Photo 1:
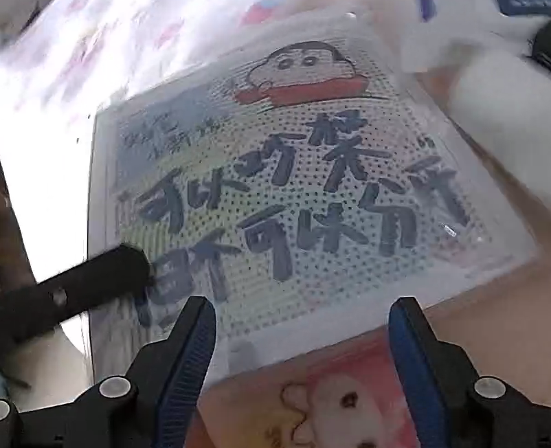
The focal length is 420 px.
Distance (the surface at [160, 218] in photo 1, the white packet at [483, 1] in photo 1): 8 inches
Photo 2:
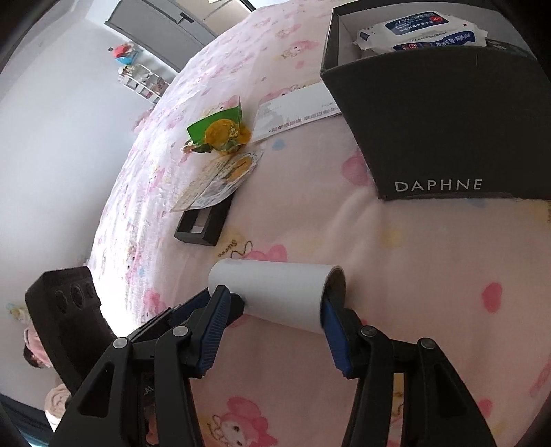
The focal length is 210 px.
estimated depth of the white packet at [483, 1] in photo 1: 8 inches
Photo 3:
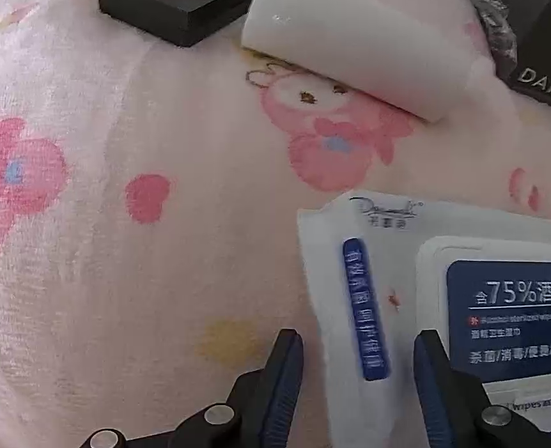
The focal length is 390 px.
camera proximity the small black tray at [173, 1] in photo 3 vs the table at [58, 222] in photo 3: the table
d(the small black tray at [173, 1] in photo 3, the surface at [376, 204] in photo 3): 5 inches
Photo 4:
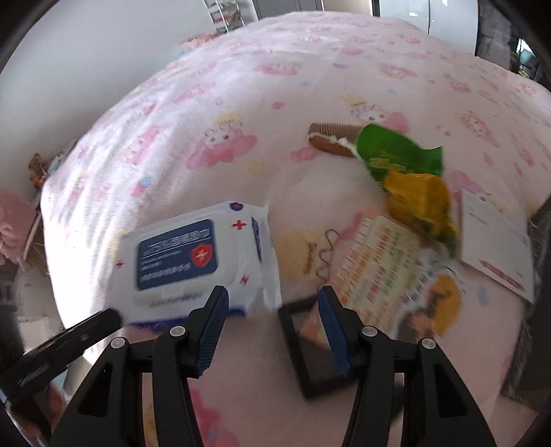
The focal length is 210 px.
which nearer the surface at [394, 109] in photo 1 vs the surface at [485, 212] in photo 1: the surface at [485, 212] in photo 1
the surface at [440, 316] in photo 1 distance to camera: 6 inches
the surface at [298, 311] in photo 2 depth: 4 inches
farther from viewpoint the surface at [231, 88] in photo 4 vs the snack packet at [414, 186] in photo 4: the surface at [231, 88] in photo 4
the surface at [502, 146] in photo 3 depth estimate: 7 inches
